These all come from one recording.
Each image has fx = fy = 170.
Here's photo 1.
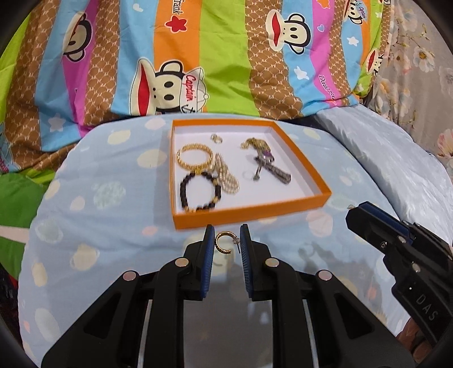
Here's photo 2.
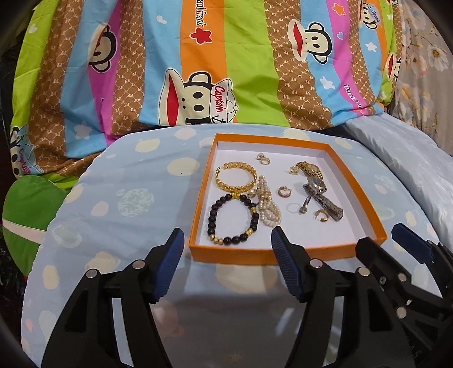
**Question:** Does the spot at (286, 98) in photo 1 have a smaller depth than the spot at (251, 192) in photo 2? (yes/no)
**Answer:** No

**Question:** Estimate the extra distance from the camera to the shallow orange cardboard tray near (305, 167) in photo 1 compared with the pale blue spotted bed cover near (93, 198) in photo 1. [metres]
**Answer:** Around 0.072 m

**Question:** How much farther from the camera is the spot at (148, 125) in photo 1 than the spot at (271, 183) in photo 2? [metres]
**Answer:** 0.091 m

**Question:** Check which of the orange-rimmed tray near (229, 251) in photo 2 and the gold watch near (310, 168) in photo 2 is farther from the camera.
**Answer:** The gold watch

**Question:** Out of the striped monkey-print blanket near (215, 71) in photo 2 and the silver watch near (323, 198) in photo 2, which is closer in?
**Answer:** The silver watch

